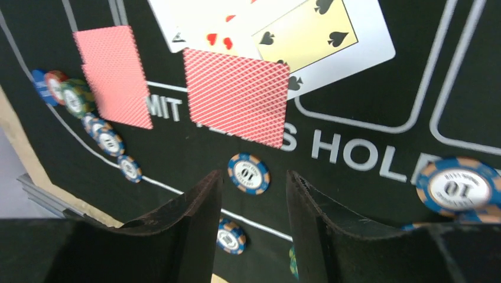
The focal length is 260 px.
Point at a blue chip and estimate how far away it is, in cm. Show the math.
Position in the image: (249, 173)
Endpoints: (232, 157), (265, 190)
Size in the image = √((265 − 232)² + (190 − 157)²) = 47 px
Actual size ≈ 4.0 cm
Distance from the camera = focal length × actual size ÷ size in the image = 260 × 4.0 ÷ 47 = 22.1 cm
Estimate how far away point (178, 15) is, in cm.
18.6
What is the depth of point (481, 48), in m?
0.115
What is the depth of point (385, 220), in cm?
17.9
